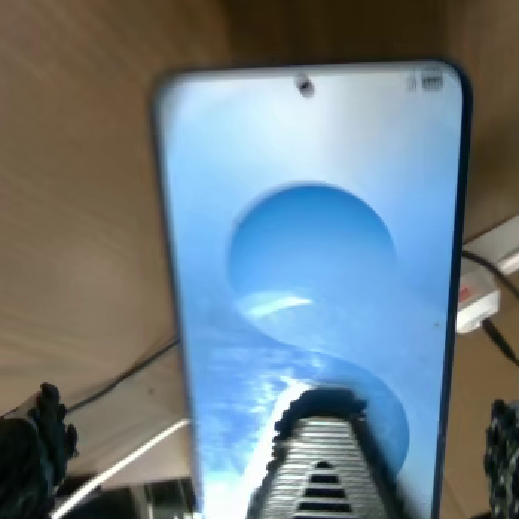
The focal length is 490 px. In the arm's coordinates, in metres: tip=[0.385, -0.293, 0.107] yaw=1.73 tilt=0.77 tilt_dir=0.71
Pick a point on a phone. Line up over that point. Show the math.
Phone: pixel (313, 153)
Spot straight below the gripper: (163, 190)
Error right in the picture: about 0.036 m
Error up in the picture: about 0.008 m
Picture right, in the arm's axes = (cos(yaw), sin(yaw)) = (cos(1.73), sin(1.73)) = (-0.159, 0.987)
Picture up, in the arm's axes = (-sin(yaw), cos(yaw)) = (-0.987, -0.159)
Move = error right * picture right + error up * picture up = 0.036 * (-0.159, 0.987) + 0.008 * (-0.987, -0.159) = (-0.014, 0.034) m
Target = tip + move = (0.385, -0.293) + (-0.014, 0.034) = (0.371, -0.259) m
Distance to move = sqrt((-0.014)^2 + 0.034^2) = 0.037 m
Lined up already (within 0.02 m)? 0.037 >= 0.02, so no
